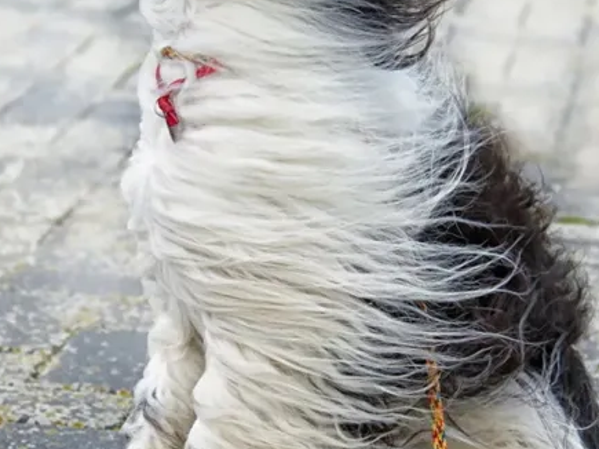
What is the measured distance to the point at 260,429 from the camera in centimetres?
278

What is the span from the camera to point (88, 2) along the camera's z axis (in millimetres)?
7181

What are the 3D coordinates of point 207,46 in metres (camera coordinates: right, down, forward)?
(-0.14, -0.27, 2.64)

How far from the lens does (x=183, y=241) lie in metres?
2.71

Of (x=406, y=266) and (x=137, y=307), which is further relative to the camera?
(x=137, y=307)

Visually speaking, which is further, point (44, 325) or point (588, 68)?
point (588, 68)

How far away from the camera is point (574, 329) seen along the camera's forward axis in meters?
3.09

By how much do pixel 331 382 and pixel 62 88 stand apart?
346cm

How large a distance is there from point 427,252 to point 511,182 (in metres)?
0.26

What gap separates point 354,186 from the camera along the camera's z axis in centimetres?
271

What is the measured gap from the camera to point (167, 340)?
9.59ft

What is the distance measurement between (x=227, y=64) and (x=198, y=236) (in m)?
0.27

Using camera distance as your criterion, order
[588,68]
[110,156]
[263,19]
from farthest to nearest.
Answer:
[588,68]
[110,156]
[263,19]

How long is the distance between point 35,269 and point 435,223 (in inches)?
77.5

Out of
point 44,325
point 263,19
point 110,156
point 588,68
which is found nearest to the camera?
point 263,19

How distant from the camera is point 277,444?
2.79 metres

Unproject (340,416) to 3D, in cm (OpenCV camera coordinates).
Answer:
(6, 30, 280)

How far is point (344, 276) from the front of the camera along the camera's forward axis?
273 centimetres

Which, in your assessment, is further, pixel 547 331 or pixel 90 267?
pixel 90 267

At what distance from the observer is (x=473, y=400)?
9.67 ft

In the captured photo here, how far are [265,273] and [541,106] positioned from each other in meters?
3.46

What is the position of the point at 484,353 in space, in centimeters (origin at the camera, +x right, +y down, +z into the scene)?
(29, 21, 288)

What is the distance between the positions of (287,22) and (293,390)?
0.57 m
